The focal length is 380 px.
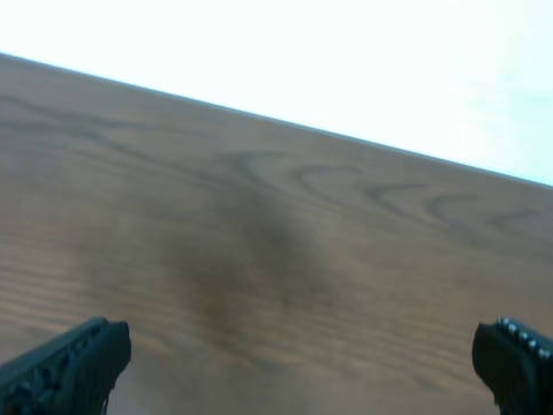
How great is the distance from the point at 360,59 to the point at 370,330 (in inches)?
13.17

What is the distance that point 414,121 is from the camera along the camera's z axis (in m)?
0.54

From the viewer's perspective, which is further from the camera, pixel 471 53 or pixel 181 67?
pixel 181 67

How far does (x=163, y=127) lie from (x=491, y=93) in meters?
0.45

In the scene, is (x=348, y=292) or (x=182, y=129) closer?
(x=348, y=292)

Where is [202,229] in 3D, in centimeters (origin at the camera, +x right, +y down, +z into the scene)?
(-8.6, 2.6, 44.5)

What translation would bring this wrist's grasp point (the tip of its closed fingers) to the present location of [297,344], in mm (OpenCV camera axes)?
(16, 108, 293)

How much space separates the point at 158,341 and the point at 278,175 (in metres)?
0.25

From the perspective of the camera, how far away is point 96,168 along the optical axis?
466 millimetres

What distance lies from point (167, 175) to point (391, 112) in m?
0.32

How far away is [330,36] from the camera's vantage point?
18.01 inches

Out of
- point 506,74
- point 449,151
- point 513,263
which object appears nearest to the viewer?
point 506,74

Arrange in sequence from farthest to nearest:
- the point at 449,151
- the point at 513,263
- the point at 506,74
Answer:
1. the point at 449,151
2. the point at 513,263
3. the point at 506,74

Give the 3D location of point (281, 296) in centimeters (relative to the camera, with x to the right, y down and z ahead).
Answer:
(0.6, 9.9, 41.5)

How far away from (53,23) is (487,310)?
0.66 meters

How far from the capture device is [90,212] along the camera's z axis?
43.2 cm

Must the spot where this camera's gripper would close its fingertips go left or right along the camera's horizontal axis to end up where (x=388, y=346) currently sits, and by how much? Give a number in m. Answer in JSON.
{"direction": "right", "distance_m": 0.118}

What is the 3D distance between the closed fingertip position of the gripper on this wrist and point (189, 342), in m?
0.31

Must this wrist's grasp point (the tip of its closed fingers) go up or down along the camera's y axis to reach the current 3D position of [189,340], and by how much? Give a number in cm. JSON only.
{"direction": "down", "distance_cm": 9.7}

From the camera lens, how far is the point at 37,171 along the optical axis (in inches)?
17.67

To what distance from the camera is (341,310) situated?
418mm

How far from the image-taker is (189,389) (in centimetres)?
34.9

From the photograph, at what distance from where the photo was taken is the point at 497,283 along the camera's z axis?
0.48 meters

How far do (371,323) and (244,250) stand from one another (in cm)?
16.6

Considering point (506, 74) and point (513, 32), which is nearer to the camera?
point (513, 32)

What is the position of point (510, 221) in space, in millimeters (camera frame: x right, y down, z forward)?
(361, 22, 547)

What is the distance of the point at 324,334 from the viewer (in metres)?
0.40
